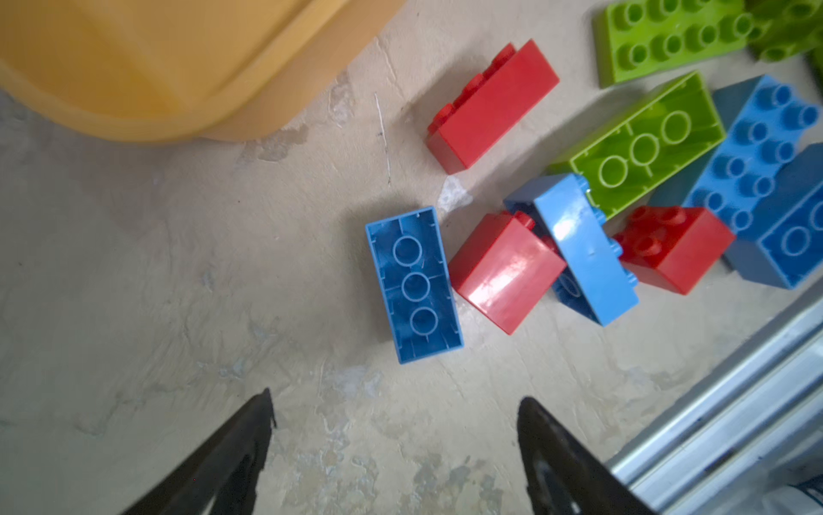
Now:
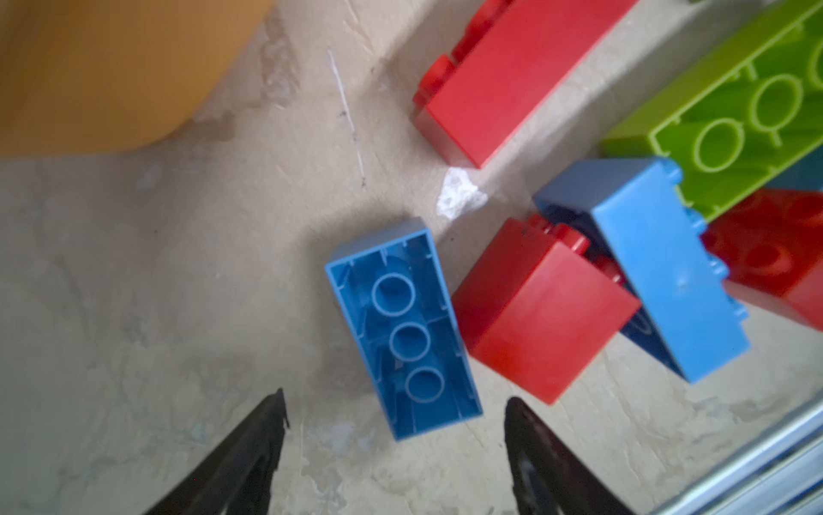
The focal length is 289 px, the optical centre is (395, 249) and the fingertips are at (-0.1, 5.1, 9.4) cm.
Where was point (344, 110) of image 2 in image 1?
[381, 132]
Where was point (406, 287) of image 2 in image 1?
[417, 246]
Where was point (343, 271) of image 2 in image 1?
[376, 229]
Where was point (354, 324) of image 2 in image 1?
[379, 268]
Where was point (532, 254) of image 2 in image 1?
[498, 226]
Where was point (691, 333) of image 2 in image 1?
[601, 290]
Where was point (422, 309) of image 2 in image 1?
[424, 266]
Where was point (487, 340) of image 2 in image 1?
[468, 284]
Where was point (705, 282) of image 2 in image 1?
[606, 254]
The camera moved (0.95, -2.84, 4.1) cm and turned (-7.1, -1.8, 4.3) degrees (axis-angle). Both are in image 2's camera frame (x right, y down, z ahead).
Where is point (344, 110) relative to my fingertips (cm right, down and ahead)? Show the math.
In image 1: (381, 132)
Lens distortion: small
Corrected for the turn = (381, 132) rotated by (7.1, 1.8, -4.3) degrees = (379, 89)
Shift in x = 379 - 344 = 35 px
Pixels from centre = 379 - 395 = -16 px
Depth = (focal length × move right - pixels from centre × move ahead) / shift = (289 × 0.95 - (-16) × 4.1) / 35 = (274.55 - (-65.6)) / 35 = 340.15 / 35 = 9.7 cm
Right of the camera ≈ -1.7 cm
Down from the camera ≈ -4.4 cm
Offset = (right, down, depth) - fingertips = (-1.7, -4.4, 9.7) - (-0.1, 5.1, 9.4) = (-1.6, -9.5, 0.3) cm
Would the fingertips close on that exact spot? no
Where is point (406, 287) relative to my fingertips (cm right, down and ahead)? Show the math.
In image 1: (417, 246)
Lens distortion: small
Corrected for the turn = (417, 246) rotated by (7.1, 1.8, -4.3) degrees = (425, 208)
Shift in y = 208 - 287 = -79 px
Pixels from centre = 208 - 249 = -41 px
Depth = (focal length × move down - pixels from centre × move ahead) / shift = (289 × (-2.84) - (-41) × 4.1) / (-79) = (-820.76 - (-168.1)) / (-79) = -652.66 / (-79) = 8.3 cm
Right of the camera = (x - centre x) × depth / focal length = (406 - 395) × 8.3 / 289 = 0.3 cm
Down from the camera = (y - centre y) × depth / focal length = (287 - 249) × 8.3 / 289 = 1.1 cm
Offset = (right, down, depth) - fingertips = (0.3, 1.1, 8.3) - (-0.1, 5.1, 9.4) = (0.4, -4.0, -1.1) cm
Would the fingertips close on that exact spot? no
